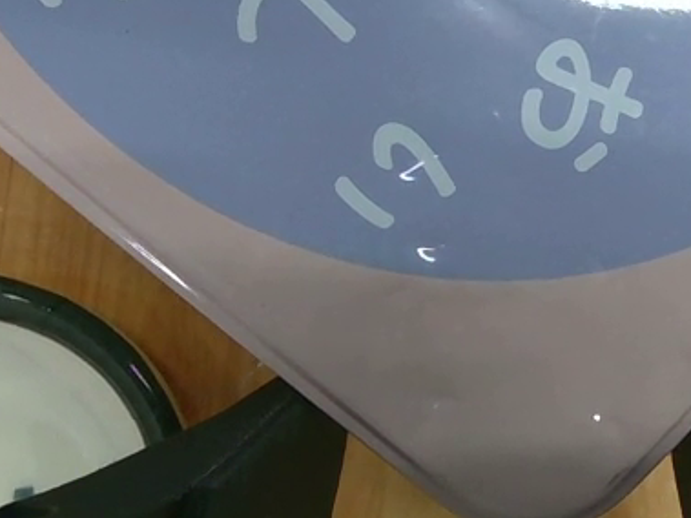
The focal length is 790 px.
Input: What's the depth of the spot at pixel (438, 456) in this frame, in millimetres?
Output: Depth: 115 millimetres.
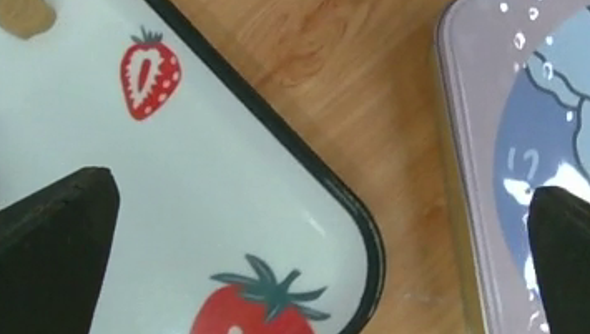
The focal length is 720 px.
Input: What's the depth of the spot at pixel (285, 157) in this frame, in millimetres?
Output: Depth: 354 millimetres.
